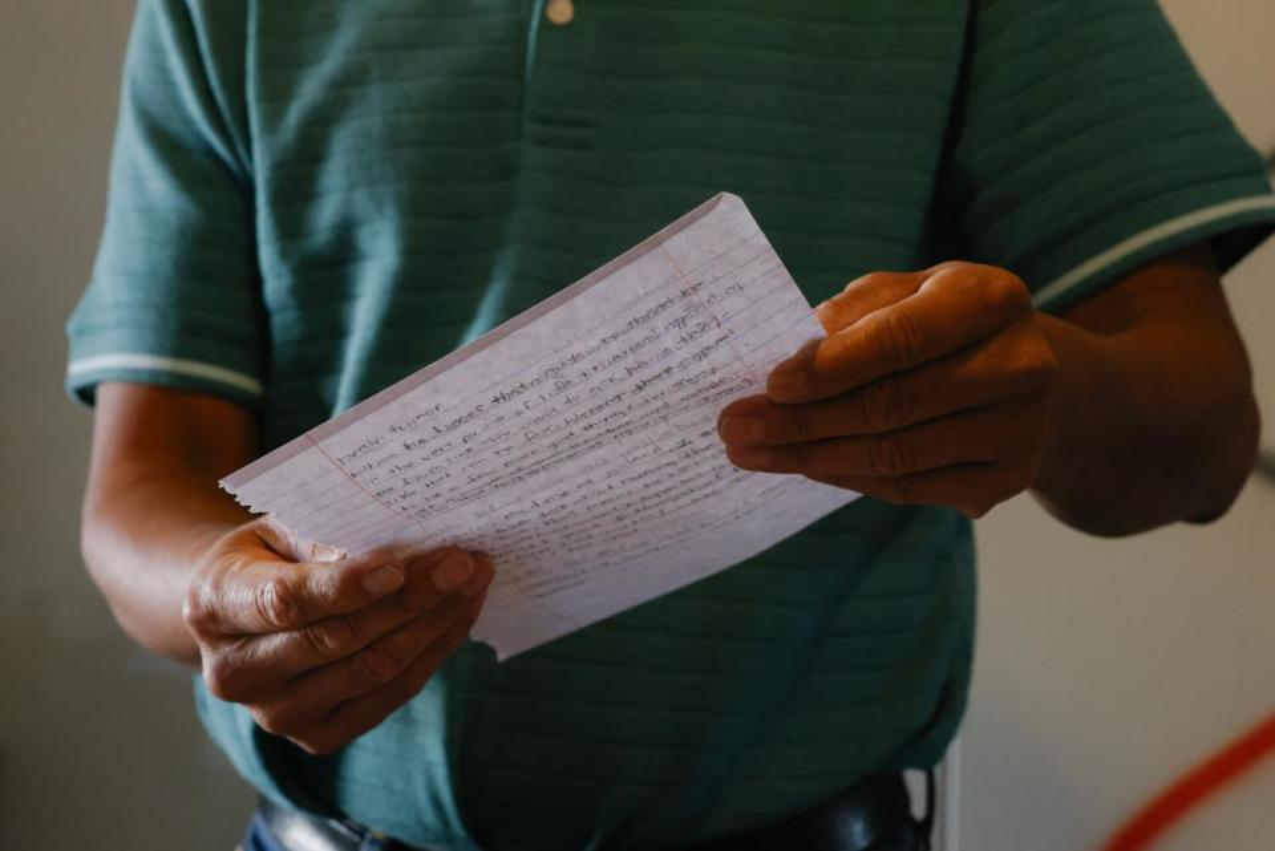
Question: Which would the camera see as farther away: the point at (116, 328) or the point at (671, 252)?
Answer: the point at (116, 328)

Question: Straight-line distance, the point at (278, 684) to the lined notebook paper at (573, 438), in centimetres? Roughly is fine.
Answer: 18 cm

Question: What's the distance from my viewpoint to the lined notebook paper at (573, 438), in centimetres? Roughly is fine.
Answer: 68 cm

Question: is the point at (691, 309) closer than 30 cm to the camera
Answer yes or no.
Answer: no

